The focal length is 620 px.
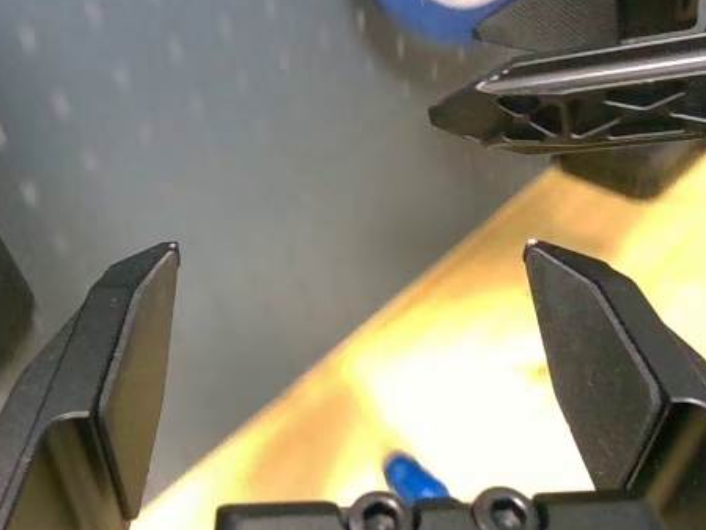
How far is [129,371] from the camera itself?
0.304ft

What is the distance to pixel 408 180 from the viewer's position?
0.384m

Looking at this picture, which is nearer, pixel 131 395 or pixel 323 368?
pixel 131 395

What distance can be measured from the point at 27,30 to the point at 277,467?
0.242 meters

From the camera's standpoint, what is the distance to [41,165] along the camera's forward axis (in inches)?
8.70

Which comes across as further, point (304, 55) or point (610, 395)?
point (304, 55)

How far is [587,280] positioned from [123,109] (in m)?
0.193

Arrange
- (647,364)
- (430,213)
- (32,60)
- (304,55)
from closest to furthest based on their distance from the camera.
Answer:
(647,364) → (32,60) → (304,55) → (430,213)

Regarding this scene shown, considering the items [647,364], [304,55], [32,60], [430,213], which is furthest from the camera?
[430,213]

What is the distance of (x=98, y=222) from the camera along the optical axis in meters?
0.242

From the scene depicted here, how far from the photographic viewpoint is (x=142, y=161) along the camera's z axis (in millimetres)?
248

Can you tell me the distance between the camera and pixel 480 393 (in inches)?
14.32

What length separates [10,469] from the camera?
0.232 ft

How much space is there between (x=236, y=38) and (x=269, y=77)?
25 mm

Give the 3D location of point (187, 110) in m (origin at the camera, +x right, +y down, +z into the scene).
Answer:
(-0.070, -0.065, 0.256)

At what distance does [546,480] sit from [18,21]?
0.307m

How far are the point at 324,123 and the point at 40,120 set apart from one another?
0.461 ft

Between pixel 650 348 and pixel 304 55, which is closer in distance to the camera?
pixel 650 348

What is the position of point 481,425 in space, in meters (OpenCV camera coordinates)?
(0.071, 0.089, 0.348)

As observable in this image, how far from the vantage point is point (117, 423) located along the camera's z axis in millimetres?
86

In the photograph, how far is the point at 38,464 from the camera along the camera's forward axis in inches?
2.89

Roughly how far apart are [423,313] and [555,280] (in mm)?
299

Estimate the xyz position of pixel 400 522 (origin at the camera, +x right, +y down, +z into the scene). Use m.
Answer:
(0.005, 0.025, 0.061)
